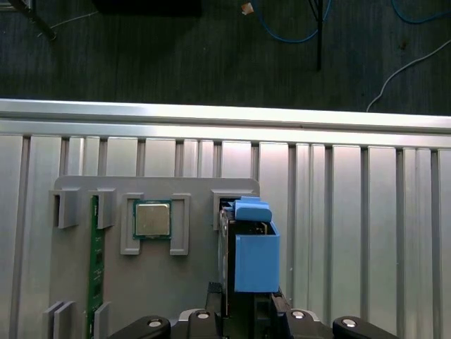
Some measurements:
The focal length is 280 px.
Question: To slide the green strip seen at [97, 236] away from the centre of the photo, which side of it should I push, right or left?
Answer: right

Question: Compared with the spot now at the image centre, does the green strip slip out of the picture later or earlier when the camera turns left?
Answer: later

